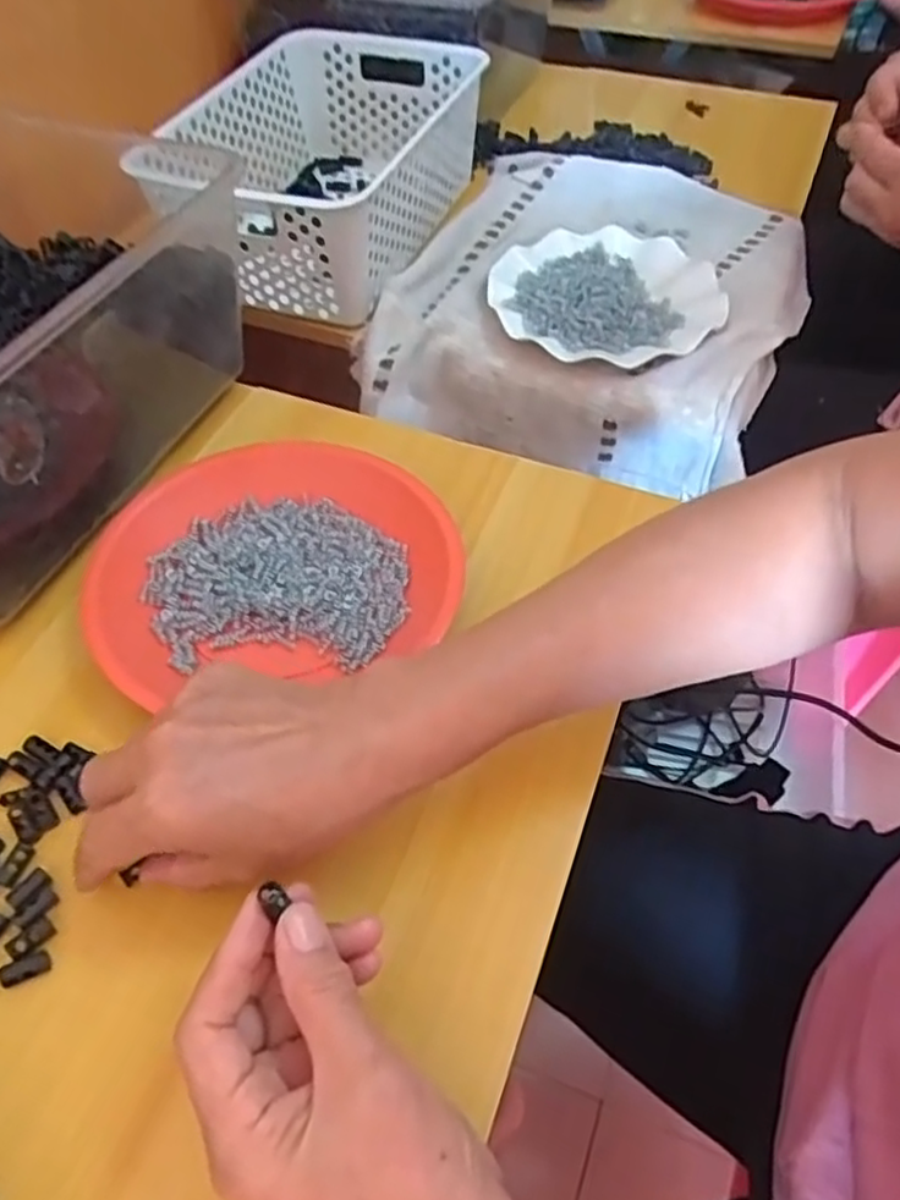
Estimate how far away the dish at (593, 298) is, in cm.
66.9
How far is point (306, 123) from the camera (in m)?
0.679
